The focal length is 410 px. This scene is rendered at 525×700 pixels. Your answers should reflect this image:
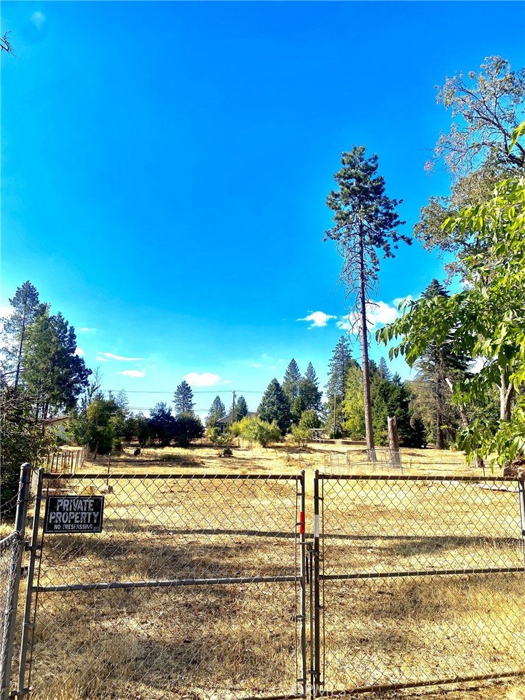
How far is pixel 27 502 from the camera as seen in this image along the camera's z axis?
2406 millimetres

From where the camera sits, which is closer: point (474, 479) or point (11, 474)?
point (474, 479)

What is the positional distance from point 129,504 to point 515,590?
8.37 meters

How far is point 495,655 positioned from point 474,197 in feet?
47.9

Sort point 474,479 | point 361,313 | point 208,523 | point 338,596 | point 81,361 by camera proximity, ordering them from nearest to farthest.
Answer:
point 474,479, point 338,596, point 208,523, point 361,313, point 81,361

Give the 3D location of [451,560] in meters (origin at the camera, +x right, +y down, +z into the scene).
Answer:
(2.81, 3.14, 6.05)

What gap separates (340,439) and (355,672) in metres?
46.9

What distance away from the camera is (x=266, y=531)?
776 cm

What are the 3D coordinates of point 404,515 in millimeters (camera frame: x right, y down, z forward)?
(3423, 3984, 9812)

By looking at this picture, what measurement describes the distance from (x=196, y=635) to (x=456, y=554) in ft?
14.7

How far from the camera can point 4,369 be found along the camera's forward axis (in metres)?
7.54

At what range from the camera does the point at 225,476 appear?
290 cm

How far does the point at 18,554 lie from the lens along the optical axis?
2.40m

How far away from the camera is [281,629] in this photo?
3963mm

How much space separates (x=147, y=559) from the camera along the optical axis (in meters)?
5.89

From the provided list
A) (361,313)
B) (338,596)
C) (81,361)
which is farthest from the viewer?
(81,361)

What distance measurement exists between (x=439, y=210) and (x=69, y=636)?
18.2 metres

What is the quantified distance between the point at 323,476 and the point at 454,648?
2.12 metres

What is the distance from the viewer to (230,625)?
13.1ft

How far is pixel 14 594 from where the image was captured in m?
2.40

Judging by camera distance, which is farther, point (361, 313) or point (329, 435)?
point (329, 435)

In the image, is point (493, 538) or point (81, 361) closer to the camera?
point (493, 538)

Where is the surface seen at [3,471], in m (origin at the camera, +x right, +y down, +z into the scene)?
(-4.13, 1.93, 6.48)
